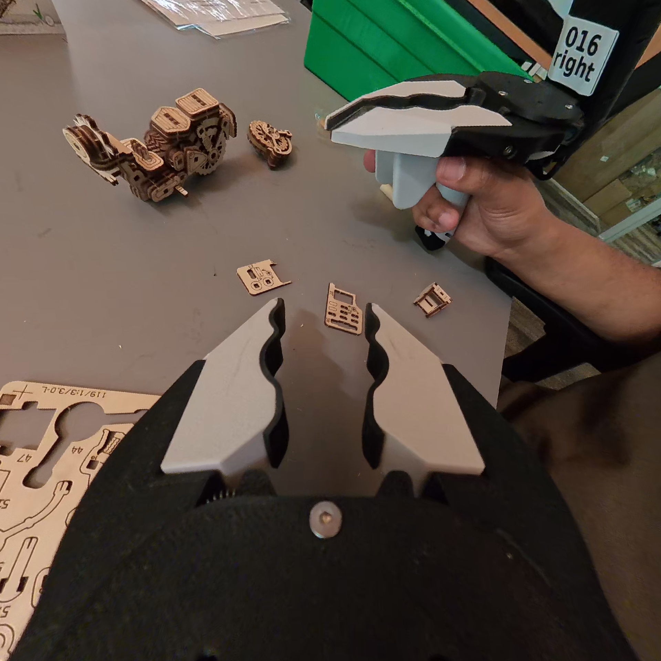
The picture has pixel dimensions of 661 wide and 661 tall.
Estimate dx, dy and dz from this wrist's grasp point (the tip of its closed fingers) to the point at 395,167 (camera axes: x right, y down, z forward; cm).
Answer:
(4.2, -9.0, 2.5)

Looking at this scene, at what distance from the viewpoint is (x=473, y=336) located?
25.4 cm

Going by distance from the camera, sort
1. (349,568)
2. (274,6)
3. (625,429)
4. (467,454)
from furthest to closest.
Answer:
(274,6), (625,429), (467,454), (349,568)

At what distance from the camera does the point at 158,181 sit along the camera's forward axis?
0.170 metres

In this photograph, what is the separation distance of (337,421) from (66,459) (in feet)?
0.403

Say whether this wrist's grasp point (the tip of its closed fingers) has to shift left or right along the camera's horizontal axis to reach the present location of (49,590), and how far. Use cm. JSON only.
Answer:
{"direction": "left", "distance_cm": 4.6}

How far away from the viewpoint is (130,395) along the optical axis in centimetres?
12.9

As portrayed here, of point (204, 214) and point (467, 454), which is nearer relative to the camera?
point (467, 454)

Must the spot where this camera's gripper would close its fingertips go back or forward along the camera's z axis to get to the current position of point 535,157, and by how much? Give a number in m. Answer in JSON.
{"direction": "forward", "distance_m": 0.025}

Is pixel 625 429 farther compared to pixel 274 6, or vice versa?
pixel 274 6

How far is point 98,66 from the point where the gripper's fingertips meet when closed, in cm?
27.0

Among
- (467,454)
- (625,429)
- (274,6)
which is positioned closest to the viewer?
(467,454)

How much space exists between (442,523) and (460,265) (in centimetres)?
29.7

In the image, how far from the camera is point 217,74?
274mm

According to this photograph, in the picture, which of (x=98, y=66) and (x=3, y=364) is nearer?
(x=3, y=364)

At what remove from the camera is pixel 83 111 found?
191 millimetres

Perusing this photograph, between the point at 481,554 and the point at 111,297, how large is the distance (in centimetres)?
18.1

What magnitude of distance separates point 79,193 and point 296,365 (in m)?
0.164

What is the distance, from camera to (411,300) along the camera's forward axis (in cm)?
24.2

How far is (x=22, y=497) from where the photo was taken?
102 millimetres

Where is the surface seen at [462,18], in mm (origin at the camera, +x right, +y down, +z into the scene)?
(192, -454, 404)

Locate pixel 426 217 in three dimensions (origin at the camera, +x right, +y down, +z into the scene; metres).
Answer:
(0.082, -0.097, 0.236)

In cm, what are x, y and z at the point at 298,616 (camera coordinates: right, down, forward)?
(-0.5, 4.1, 4.0)

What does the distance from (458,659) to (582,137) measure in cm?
28.8

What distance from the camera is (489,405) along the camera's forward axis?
0.256 feet

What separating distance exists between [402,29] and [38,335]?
41.4 centimetres

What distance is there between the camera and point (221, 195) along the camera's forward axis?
20.8 centimetres
